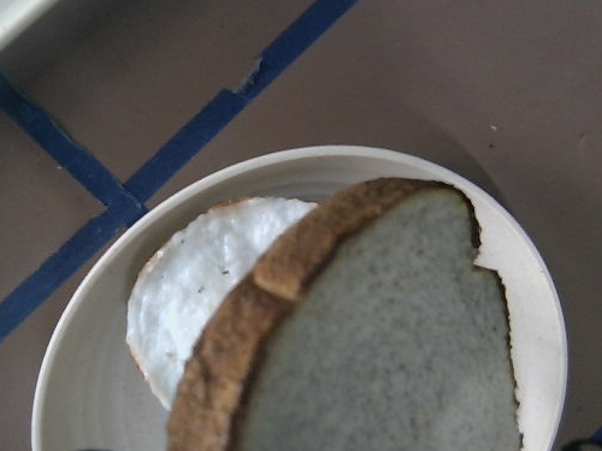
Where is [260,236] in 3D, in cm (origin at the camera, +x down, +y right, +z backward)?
(0.4, -1.3, -18.3)

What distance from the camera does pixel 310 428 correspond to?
0.120 m

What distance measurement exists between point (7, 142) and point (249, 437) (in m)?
0.130

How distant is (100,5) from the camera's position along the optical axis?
176 millimetres

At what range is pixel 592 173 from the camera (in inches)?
9.42

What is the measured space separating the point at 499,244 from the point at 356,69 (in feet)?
0.278

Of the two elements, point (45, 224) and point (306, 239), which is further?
point (45, 224)

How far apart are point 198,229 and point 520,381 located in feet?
0.488

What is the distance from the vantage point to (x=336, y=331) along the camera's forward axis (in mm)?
124

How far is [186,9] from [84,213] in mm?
77

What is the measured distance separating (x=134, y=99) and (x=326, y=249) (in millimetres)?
101

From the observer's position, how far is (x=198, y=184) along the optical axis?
0.170 metres

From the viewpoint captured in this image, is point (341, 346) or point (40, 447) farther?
point (40, 447)

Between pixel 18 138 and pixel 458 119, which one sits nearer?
pixel 18 138

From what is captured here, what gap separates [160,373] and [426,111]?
136mm

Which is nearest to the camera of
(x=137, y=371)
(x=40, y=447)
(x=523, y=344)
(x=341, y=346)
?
(x=341, y=346)

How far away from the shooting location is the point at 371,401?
133 millimetres

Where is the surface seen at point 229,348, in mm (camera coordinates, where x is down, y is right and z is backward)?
(25, -15, -113)

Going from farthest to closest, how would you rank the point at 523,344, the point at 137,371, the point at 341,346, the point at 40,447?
the point at 523,344
the point at 137,371
the point at 40,447
the point at 341,346

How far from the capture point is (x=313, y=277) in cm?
11.7

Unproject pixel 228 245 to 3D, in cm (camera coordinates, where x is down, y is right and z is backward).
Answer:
(0.7, -2.4, -18.1)

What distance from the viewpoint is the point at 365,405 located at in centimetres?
13.2

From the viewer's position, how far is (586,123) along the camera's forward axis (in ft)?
0.764
